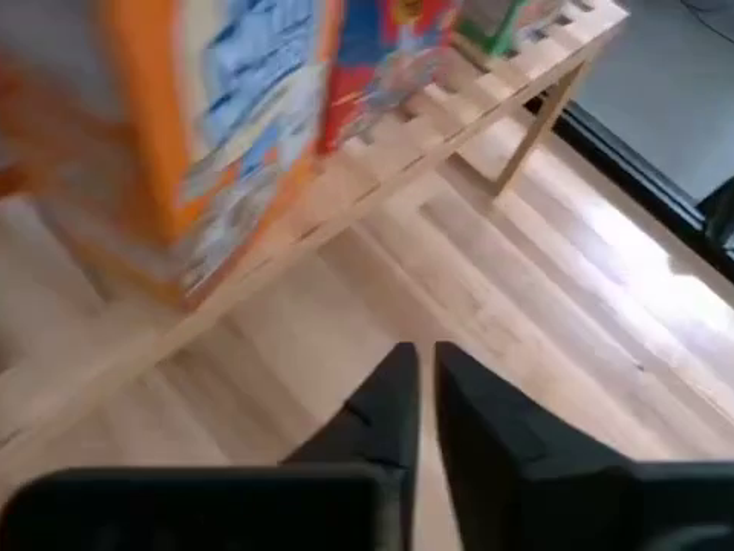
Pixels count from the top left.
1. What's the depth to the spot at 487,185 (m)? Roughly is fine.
The depth is 0.43 m.
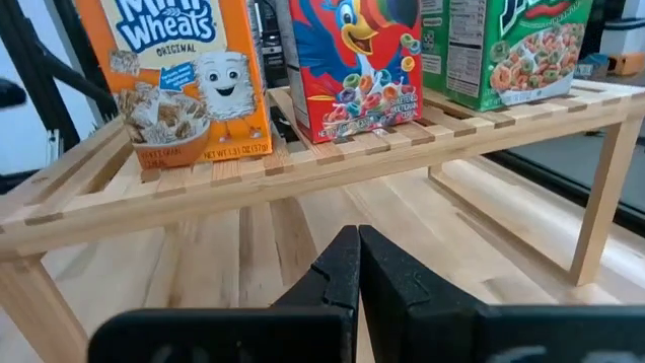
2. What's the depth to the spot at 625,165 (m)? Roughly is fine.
The depth is 0.24 m.
